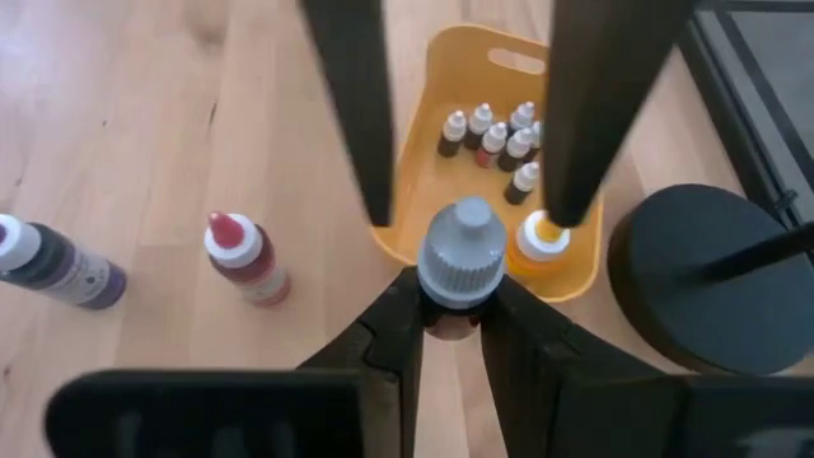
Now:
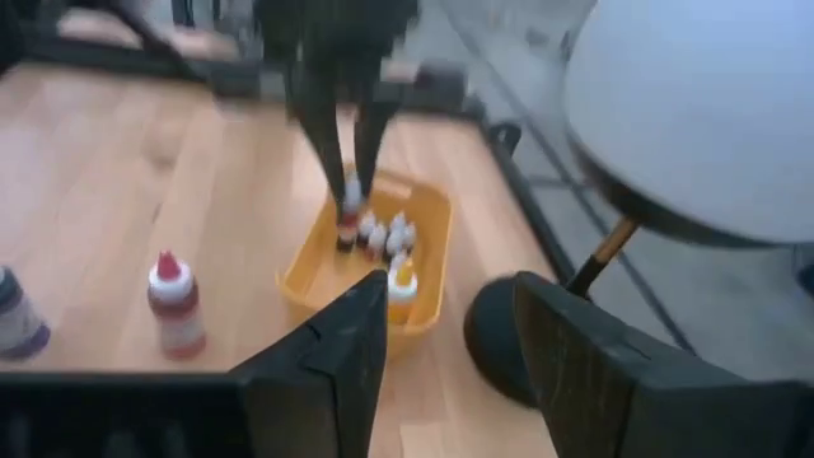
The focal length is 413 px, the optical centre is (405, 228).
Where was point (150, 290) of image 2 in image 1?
[212, 257]
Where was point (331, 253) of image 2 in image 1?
[432, 156]
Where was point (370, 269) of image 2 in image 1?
[483, 178]
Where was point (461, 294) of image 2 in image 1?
[603, 210]
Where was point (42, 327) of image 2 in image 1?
[113, 275]
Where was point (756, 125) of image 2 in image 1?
out of view
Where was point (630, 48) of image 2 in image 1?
out of view
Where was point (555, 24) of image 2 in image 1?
out of view
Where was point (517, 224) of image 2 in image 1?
[682, 98]
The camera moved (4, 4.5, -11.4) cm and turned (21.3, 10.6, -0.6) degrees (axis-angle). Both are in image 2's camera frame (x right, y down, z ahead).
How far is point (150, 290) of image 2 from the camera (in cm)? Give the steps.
Match in image 1: (212, 257)
Lens distortion: small
With the camera's turn undone = (212, 257) rotated by (-21.3, -10.6, 0.6) degrees = (78, 435)
Parallax in y = 435 − 290 = 145 px
Pixels from centre = 435 − 228 = 207 px
Depth = (focal length × move down − pixels from centre × move ahead) ÷ parallax = (413 × 4.5 − 207 × (-11.4)) ÷ 145 = (1858.5 − (-2359.8)) ÷ 145 = 4218.3 ÷ 145 = 29.1 cm
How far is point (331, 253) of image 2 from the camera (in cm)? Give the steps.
Match in image 1: (432, 156)
Lens distortion: small
With the camera's turn undone = (432, 156) rotated by (-21.3, -10.6, 0.6) degrees = (354, 312)
Parallax in y = 312 − 253 = 59 px
Pixels from centre = 312 − 228 = 84 px
Depth = (focal length × move down − pixels from centre × move ahead) ÷ parallax = (413 × 4.5 − 84 × (-11.4)) ÷ 59 = (1858.5 − (-957.6)) ÷ 59 = 2816.1 ÷ 59 = 47.7 cm
